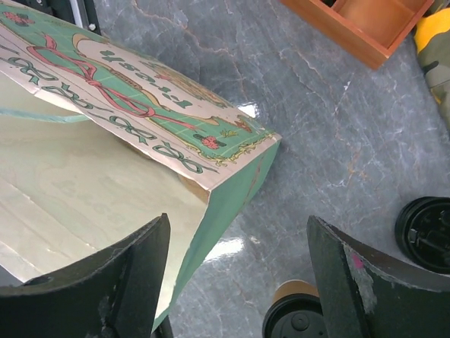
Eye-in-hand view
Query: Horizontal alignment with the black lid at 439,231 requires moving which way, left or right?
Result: Right
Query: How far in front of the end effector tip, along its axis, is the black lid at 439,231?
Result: 103 millimetres
